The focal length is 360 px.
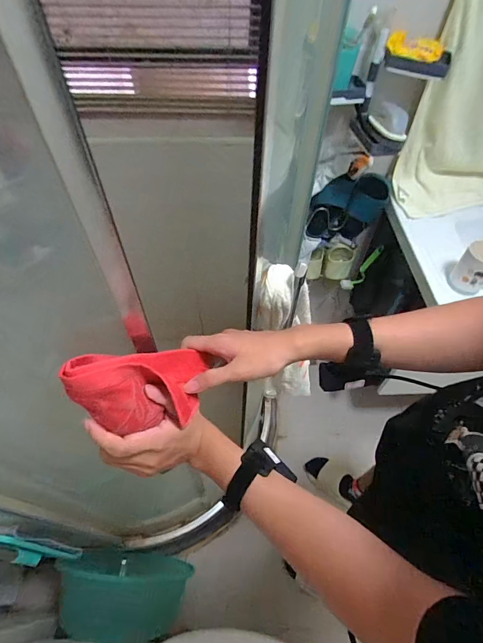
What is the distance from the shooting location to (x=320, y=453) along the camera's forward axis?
1398 millimetres

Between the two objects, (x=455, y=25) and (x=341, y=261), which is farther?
(x=341, y=261)

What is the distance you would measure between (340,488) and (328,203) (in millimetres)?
1003

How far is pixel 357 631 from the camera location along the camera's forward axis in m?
0.301

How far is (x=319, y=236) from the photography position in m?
1.127

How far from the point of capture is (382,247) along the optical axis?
1.105 metres

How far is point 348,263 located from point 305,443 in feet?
2.372

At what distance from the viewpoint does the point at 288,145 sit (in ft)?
3.639

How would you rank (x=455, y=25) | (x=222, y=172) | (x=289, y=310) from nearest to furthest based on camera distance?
(x=289, y=310) < (x=455, y=25) < (x=222, y=172)

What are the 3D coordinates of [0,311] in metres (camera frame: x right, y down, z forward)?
(-0.677, -0.028, 1.006)

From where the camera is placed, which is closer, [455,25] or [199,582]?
[455,25]

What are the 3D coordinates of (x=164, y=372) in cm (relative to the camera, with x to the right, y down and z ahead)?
(-8.2, 5.4, 38.2)

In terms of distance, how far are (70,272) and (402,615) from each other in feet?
3.714

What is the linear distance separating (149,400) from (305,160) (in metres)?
0.828

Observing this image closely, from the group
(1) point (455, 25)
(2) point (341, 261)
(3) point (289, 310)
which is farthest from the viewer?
(2) point (341, 261)

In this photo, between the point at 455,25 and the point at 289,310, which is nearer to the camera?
the point at 289,310

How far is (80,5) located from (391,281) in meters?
1.070

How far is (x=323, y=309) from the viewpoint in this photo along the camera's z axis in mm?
1408

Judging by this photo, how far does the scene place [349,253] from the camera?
1188mm

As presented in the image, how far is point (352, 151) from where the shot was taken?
3.066 ft

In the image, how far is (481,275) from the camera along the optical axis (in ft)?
2.630

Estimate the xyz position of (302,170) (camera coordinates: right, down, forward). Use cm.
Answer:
(16.7, -41.3, 98.0)

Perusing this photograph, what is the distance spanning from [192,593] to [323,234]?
3.653 feet
